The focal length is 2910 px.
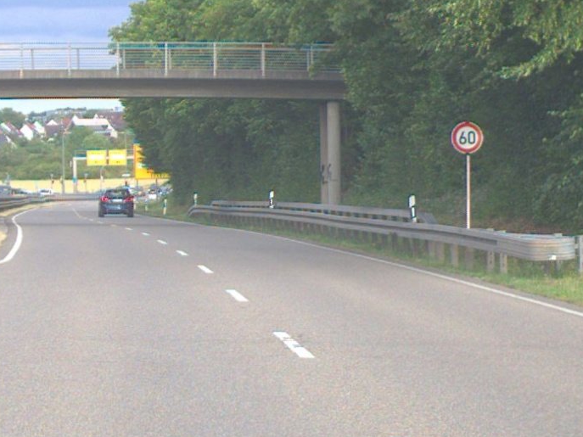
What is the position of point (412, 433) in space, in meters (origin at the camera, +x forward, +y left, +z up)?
(17.51, -0.72, -1.28)

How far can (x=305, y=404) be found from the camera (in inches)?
776

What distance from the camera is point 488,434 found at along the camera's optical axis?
17570 millimetres

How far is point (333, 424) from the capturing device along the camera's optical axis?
59.2 feet

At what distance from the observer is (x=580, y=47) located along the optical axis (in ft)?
156

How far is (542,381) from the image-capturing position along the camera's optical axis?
22.1 meters

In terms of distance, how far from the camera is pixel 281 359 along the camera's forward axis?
80.1 ft

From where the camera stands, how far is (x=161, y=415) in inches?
733

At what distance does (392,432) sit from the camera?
17.7 m

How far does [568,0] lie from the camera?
48.0 meters
